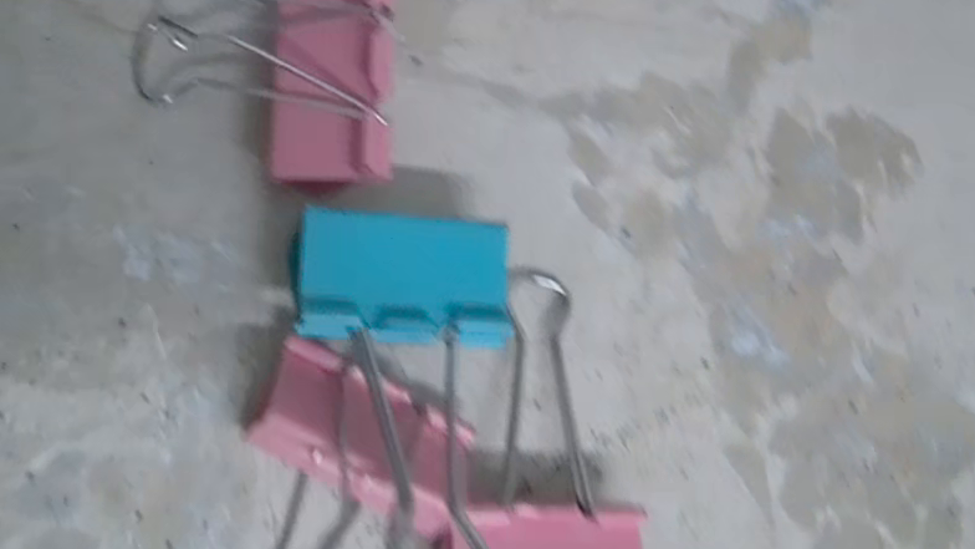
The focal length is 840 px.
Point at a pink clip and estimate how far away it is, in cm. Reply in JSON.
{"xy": [300, 425], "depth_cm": 18.4}
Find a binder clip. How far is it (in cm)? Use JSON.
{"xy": [332, 4], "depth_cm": 19.1}
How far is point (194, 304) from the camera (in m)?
0.19
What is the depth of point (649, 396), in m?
0.22
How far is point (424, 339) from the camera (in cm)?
18.8
